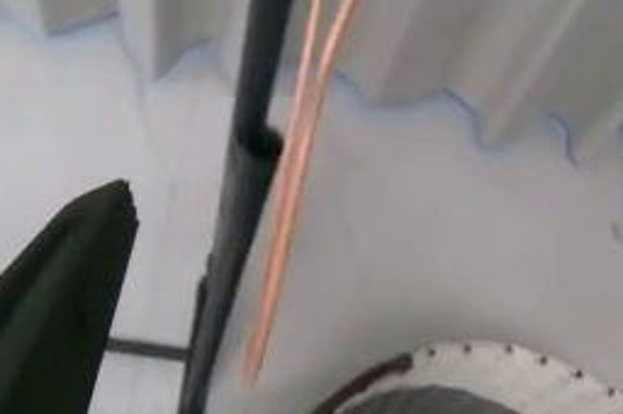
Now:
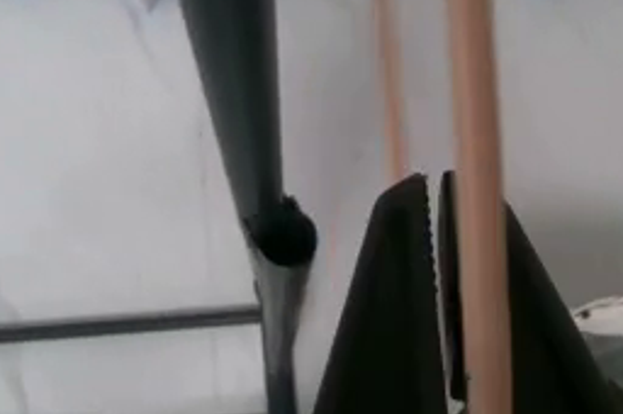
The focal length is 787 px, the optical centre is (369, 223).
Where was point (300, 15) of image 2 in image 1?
[280, 118]
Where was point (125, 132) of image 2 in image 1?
[106, 176]
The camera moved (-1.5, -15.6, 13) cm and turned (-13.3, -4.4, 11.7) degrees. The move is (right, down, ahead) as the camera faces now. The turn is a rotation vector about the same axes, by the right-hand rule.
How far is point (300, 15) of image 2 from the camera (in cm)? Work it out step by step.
Same point in image 1: (280, 118)
Lens distortion: small
Without the rotation = (280, 118) rotated by (13.3, 4.4, -11.7) degrees = (298, -59)
Disparity in y = -59 - 15 = -74 px
Pixels from centre = -59 - 223 = -282 px
Depth = (focal length × move down - pixels from centre × move ahead) / disparity = (787 × (-15.6) - (-282) × 13) / (-74) = (-12277.2 - (-3666)) / (-74) = -8611.2 / (-74) = 116.4 cm
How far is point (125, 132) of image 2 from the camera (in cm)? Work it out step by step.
Same point in image 1: (106, 176)
Lens distortion: small
Without the rotation = (106, 176) rotated by (13.3, 4.4, -11.7) degrees = (141, 41)
Disparity in y = 41 - 132 = -91 px
Pixels from centre = 41 - 223 = -182 px
Depth = (focal length × move down - pixels from centre × move ahead) / disparity = (787 × (-15.6) - (-182) × 13) / (-91) = (-12277.2 - (-2366)) / (-91) = -9911.2 / (-91) = 108.9 cm
